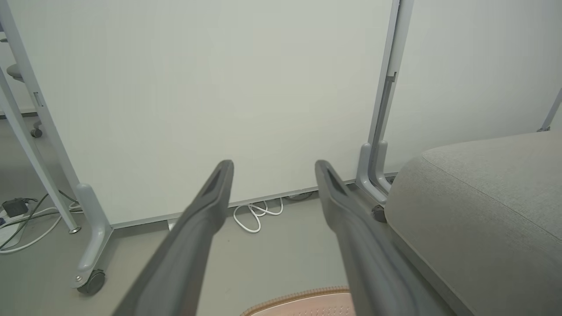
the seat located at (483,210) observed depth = 383 mm.
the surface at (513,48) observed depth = 827 mm.
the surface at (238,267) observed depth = 631 mm.
